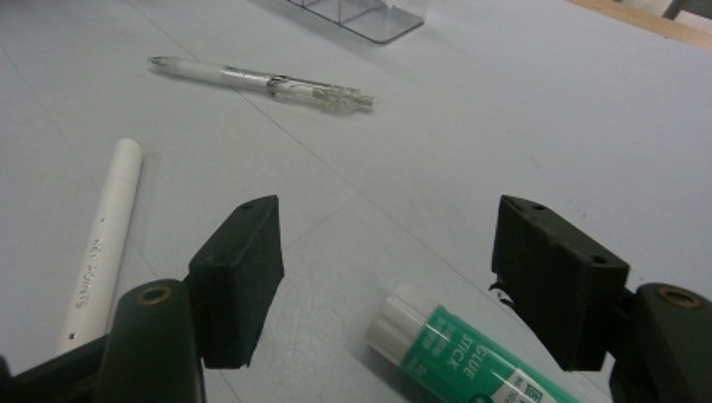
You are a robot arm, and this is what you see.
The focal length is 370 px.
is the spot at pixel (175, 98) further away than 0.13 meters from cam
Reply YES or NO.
YES
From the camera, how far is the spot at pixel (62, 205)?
0.167 meters from the camera.
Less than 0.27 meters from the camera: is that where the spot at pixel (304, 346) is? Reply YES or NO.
YES
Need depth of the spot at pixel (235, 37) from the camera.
That's 0.267 meters.
